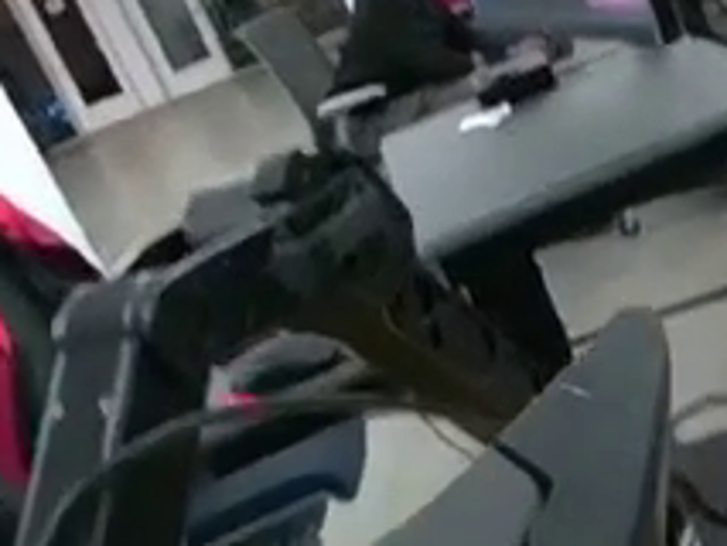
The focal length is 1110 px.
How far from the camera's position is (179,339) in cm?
38.7

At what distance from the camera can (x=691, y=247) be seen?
3.298m

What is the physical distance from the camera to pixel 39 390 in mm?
1819

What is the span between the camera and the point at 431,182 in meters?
1.317

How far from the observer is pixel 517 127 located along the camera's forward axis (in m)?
1.383

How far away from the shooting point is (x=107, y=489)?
366 millimetres

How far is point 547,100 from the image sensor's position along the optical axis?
1443mm

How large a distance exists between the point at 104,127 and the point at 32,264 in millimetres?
3258

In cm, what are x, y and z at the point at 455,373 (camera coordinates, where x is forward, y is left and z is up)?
(50.7, -4.3, -4.5)

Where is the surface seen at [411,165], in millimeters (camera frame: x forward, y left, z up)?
(1439, -66, 139)

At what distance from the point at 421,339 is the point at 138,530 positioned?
0.508ft

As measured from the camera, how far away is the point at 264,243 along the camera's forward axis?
41.7cm

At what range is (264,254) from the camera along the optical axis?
417mm

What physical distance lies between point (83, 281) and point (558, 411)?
2137mm

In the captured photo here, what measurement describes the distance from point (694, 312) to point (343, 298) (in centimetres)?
264.0

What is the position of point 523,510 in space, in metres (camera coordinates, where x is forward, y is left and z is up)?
(0.068, -0.010, -0.014)
